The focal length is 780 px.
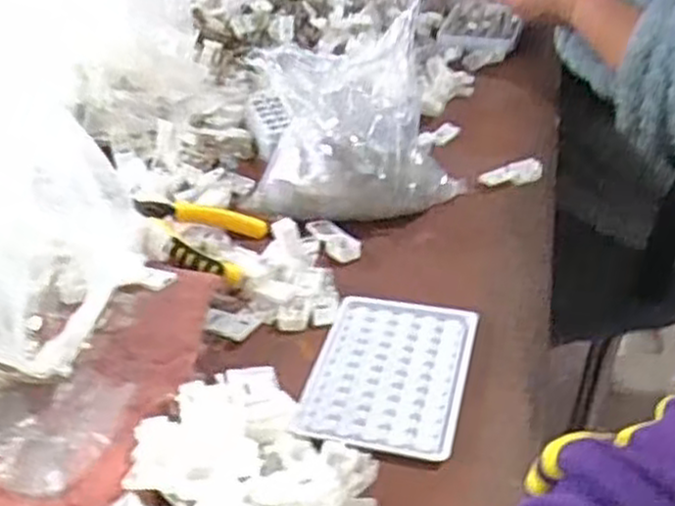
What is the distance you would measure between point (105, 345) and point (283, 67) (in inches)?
10.86

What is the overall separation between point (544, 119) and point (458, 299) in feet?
1.07

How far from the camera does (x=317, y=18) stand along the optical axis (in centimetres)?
92.5

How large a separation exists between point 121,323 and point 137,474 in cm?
10.8

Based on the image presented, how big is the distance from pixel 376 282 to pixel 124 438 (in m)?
0.21

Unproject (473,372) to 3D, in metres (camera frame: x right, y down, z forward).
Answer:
(0.088, 0.077, 0.508)

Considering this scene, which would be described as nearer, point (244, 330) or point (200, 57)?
point (244, 330)

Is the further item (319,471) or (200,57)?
(200,57)

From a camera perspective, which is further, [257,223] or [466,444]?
[257,223]

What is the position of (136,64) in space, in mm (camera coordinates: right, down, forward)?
(-200, -188, 773)

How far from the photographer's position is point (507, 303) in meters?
0.57

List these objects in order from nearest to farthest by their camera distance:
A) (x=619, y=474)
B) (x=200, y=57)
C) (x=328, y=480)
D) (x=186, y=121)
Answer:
(x=619, y=474) → (x=328, y=480) → (x=186, y=121) → (x=200, y=57)

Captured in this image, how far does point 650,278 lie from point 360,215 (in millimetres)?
391

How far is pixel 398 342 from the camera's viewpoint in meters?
0.53

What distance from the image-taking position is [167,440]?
43.0 centimetres

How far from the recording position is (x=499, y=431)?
1.544ft

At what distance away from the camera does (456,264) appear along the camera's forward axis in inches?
23.71

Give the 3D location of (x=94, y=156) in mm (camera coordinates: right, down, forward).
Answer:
(-241, -96, 776)

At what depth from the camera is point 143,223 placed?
1.900 ft

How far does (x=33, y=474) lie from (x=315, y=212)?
0.30 meters

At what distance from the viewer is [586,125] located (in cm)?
88.0

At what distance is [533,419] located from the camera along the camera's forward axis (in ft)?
1.56

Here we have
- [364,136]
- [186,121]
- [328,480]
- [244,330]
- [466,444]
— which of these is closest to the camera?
[328,480]
